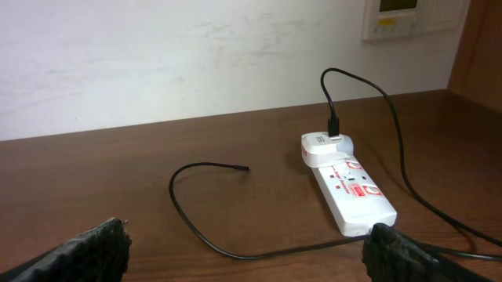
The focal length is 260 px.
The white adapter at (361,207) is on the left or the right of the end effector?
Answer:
Right
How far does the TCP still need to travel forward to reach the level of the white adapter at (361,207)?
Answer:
0.162 meters
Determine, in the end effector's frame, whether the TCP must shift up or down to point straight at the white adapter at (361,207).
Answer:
Down
